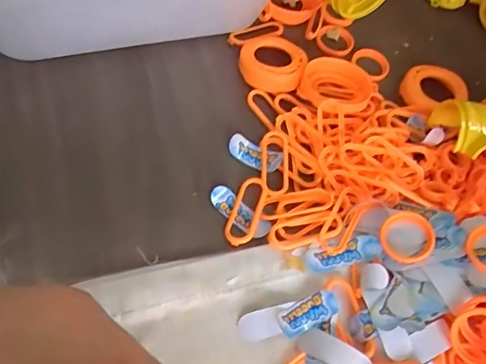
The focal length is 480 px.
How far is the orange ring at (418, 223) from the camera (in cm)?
32.4
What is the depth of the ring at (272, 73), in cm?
40.2
